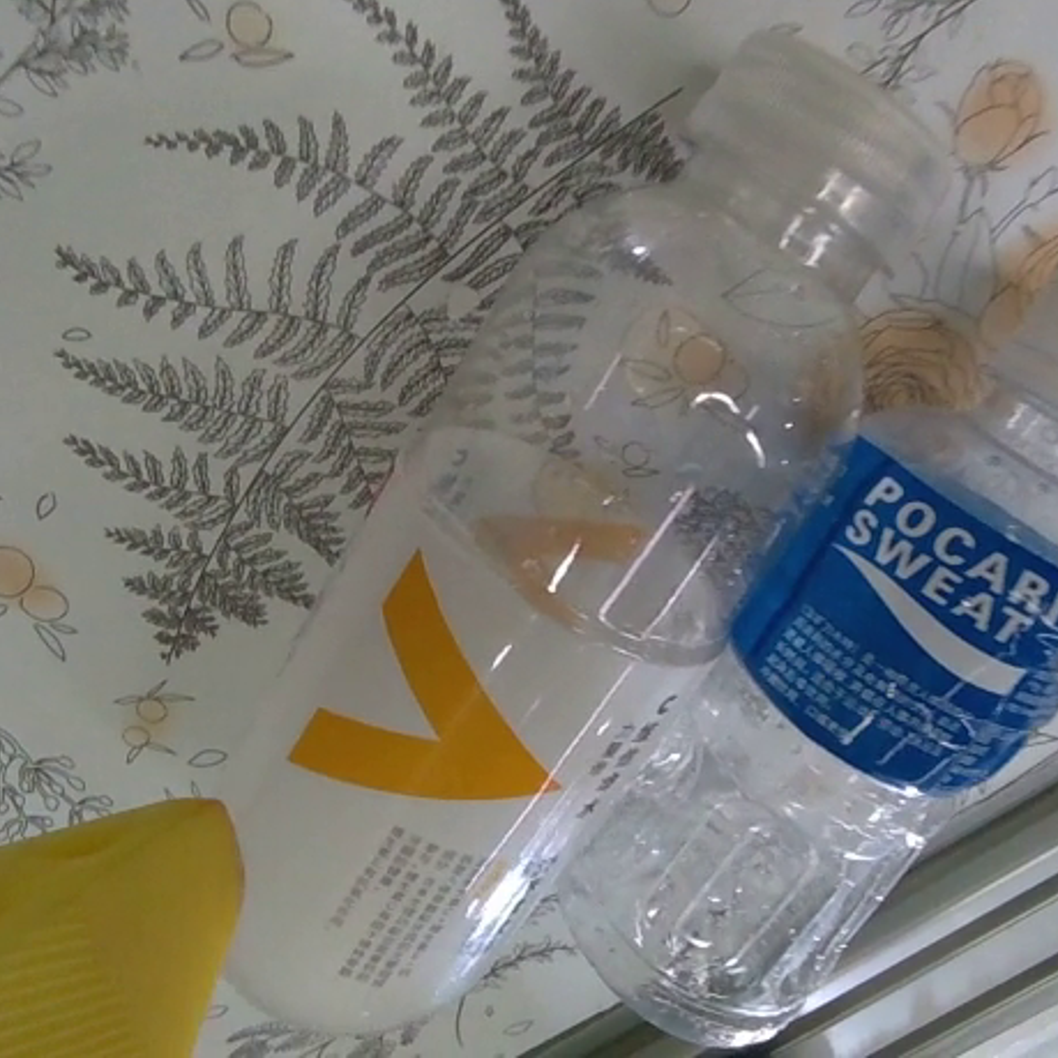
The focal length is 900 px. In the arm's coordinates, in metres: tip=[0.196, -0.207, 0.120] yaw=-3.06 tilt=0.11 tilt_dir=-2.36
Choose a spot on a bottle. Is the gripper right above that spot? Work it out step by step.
Bottle: pixel (538, 586)
Going straight down, the gripper lands at: (654, 627)
Offset right in the image: about -0.016 m
Offset up in the image: about 0.008 m
Image right, in the arm's axes = (cos(yaw), sin(yaw)) = (cos(-3.06), sin(-3.06)) = (-0.997, -0.082)
Image up, in the arm's axes = (-sin(yaw), cos(yaw)) = (0.082, -0.997)
Move = offset right * image right + offset up * image up = -0.016 * (-0.997, -0.082) + 0.008 * (0.082, -0.997) = (0.017, -0.007) m
Target = tip + move = (0.196, -0.207) + (0.017, -0.007) = (0.213, -0.214) m
Length of the move = sqrt(0.017^2 + (-0.007)^2) = 0.018 m
Lined up (within 0.02 m)? 0.018 < 0.02, so yes
